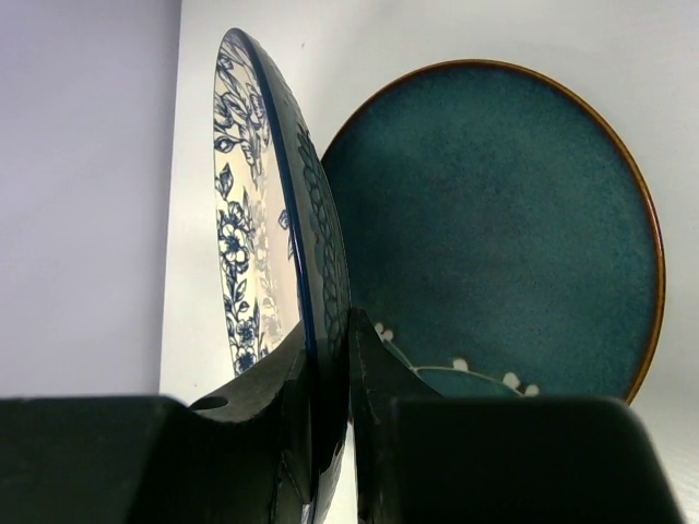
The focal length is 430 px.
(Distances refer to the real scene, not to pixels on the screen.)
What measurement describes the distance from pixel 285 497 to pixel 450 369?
6.75 inches

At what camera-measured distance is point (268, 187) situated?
0.737ft

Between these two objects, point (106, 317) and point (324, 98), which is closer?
point (324, 98)

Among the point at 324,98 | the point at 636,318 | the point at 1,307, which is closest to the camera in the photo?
the point at 636,318

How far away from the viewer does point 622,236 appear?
17.3 centimetres

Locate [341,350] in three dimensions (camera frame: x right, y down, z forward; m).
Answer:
(-0.003, 0.024, 0.119)

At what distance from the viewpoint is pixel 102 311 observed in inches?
21.54

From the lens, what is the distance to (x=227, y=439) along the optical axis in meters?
0.044

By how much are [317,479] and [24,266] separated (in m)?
0.524

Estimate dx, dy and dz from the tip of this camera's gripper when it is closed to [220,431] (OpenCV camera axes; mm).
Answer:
(-8, -3, -107)

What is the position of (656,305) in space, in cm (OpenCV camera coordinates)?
(11.9, 1.6, 16.6)

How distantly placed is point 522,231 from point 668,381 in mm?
84

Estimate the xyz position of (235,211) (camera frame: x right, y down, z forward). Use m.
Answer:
(-0.068, -0.031, 0.252)

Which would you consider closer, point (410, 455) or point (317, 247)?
point (410, 455)

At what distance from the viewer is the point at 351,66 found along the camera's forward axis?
0.301 meters

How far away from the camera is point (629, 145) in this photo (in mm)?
179

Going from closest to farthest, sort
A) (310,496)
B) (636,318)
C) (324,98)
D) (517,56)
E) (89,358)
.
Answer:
(310,496) → (636,318) → (517,56) → (324,98) → (89,358)

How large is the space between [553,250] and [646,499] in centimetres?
17.8

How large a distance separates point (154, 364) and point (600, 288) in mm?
590

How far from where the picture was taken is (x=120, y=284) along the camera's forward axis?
55.5cm

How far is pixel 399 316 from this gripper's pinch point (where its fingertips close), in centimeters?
11.0

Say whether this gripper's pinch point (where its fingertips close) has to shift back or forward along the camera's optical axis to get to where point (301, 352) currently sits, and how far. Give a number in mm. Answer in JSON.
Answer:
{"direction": "back", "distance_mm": 43}

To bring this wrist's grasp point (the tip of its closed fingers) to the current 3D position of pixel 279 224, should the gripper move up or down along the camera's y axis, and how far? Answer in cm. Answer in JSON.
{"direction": "up", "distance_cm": 4.1}

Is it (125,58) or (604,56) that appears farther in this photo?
(125,58)

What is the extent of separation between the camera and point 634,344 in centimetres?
17.0

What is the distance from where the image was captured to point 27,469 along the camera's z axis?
0.100 ft
